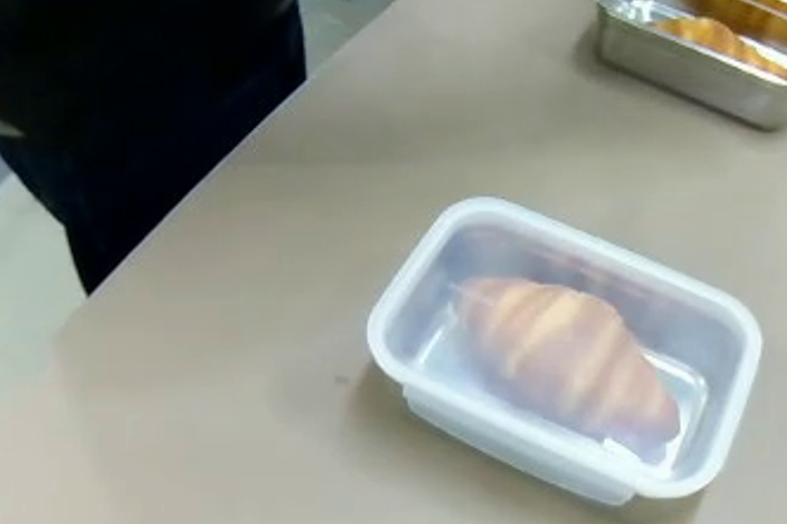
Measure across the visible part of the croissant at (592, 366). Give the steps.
True size ≈ 13.2 cm
Edge pixels: (459, 311), (671, 399)
Size in the image = √((671 − 459)² + (399 − 311)²) = 230 px
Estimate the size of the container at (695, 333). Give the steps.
True size ≈ 19.6 cm
Edge pixels: (392, 283), (735, 428)
Size in the image = √((735 − 392)² + (428 − 283)²) = 372 px
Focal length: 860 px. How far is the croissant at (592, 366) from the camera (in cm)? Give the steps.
Distance = focal length × true size / size in the image = 860 × 13.2 / 230 = 49.4 cm
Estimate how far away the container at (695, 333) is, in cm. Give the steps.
Distance = focal length × true size / size in the image = 860 × 19.6 / 372 = 45.3 cm
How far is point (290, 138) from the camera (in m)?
0.584
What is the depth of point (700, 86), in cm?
61.9
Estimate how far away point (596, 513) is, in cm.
44.7
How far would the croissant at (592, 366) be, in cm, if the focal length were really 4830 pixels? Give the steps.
Distance = focal length × true size / size in the image = 4830 × 13.2 / 230 = 277.2 cm
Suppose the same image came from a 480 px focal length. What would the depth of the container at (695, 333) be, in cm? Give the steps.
Distance = focal length × true size / size in the image = 480 × 19.6 / 372 = 25.3 cm
